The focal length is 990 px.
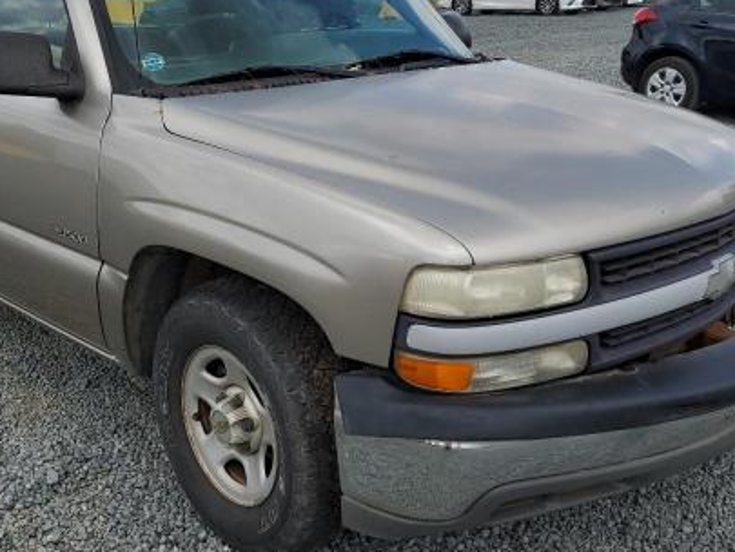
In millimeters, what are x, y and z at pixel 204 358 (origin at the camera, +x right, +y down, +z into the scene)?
(-459, 232, 2766)

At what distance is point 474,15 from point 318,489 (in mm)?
26555

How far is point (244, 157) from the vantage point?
8.35 ft

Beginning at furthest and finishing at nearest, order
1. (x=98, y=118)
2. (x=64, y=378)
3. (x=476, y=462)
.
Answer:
(x=64, y=378), (x=98, y=118), (x=476, y=462)

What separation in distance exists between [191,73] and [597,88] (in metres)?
1.44

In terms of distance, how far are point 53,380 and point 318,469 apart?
6.03 ft

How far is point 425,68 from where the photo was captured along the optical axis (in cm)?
344

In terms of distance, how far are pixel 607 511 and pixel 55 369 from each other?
2.23m

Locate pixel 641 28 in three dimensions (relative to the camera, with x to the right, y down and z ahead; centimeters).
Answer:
(288, -261, 1045)

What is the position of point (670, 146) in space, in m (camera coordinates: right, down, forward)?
(0.86, -0.37, 2.84)

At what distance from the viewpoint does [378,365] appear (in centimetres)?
230

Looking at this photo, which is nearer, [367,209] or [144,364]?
[367,209]

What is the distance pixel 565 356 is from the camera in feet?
7.59

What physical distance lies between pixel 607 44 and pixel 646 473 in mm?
16590

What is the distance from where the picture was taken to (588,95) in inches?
130

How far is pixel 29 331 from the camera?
14.4ft

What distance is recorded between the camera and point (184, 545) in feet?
9.45

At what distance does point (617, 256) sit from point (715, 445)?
1.88 feet

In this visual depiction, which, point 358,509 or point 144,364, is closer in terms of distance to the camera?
point 358,509

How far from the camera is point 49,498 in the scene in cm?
309

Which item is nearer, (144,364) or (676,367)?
(676,367)

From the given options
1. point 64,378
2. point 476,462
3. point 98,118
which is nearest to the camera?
point 476,462

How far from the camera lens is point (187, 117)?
2.73 meters
